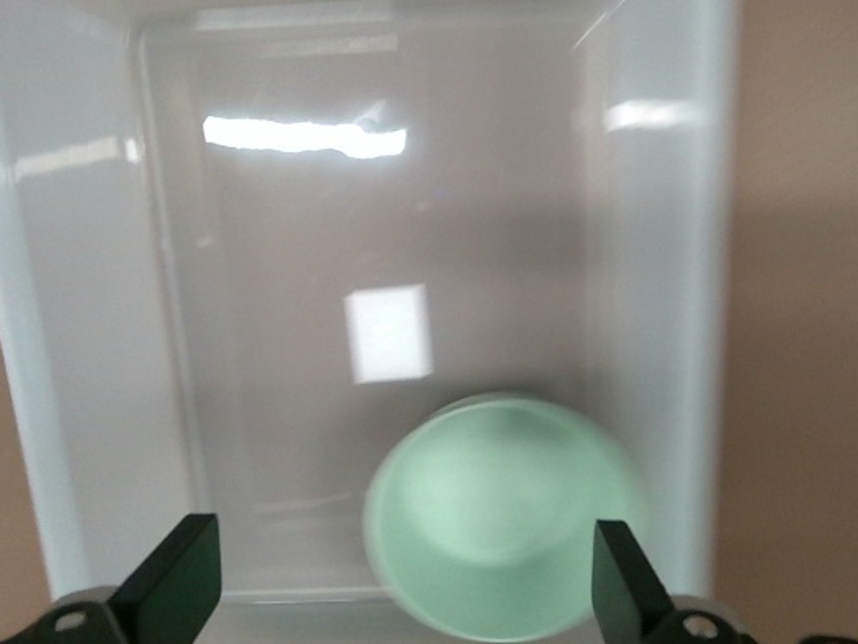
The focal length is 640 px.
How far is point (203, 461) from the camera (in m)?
0.331
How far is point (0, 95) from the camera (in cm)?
21.5
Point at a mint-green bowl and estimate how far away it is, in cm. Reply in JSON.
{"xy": [500, 514], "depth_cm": 33.1}
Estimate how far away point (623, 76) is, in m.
0.289
